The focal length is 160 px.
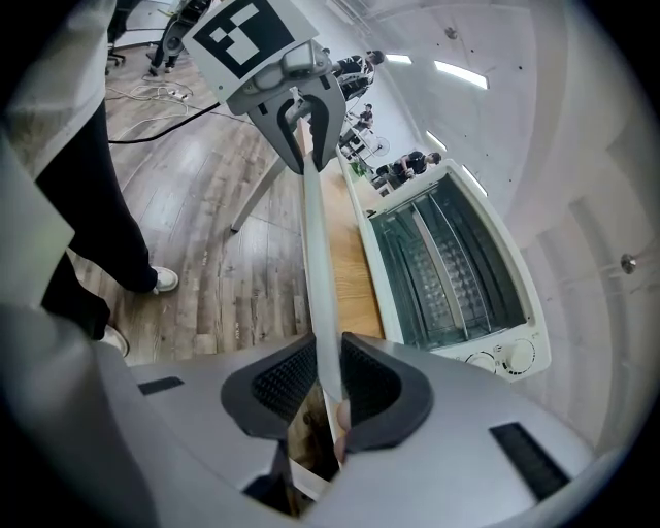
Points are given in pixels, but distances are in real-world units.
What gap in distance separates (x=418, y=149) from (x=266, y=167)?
5.901 m

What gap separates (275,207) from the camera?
1.284 m

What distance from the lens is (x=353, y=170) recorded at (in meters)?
0.448

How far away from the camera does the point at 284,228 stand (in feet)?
4.174

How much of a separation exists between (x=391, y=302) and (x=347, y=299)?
0.112 m

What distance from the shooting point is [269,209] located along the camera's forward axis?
1.223 m

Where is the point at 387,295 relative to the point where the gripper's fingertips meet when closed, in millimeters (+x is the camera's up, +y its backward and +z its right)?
(-17, -189, 118)

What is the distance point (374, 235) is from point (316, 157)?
0.791 ft

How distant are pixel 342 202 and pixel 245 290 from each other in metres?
0.787

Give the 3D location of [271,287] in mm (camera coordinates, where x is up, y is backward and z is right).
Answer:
(-180, -994, -400)

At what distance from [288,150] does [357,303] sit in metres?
0.243

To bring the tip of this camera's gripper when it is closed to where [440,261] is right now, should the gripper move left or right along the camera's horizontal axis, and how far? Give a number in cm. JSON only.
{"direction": "right", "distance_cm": 21.0}

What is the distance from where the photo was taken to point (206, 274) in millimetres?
710

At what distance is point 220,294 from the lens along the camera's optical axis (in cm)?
73.2

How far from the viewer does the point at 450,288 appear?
0.235 m

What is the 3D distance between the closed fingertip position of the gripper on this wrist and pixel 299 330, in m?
1.029

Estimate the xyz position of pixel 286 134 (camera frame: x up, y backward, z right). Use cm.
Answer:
(13.8, -13.9, -5.0)

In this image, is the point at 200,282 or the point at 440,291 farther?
the point at 200,282

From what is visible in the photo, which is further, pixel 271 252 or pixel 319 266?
pixel 271 252

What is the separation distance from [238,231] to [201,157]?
2.358 ft

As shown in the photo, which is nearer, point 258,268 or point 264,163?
point 258,268

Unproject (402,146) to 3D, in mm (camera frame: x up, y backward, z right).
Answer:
(4048, -4537, 2537)

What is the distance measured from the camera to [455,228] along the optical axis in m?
0.253

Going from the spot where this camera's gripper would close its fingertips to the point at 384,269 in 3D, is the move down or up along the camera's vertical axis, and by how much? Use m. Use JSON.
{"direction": "up", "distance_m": 0.033}

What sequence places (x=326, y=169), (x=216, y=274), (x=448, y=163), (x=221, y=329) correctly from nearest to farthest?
(x=448, y=163), (x=326, y=169), (x=221, y=329), (x=216, y=274)

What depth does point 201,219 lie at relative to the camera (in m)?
0.765

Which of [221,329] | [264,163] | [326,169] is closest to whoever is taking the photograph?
[326,169]
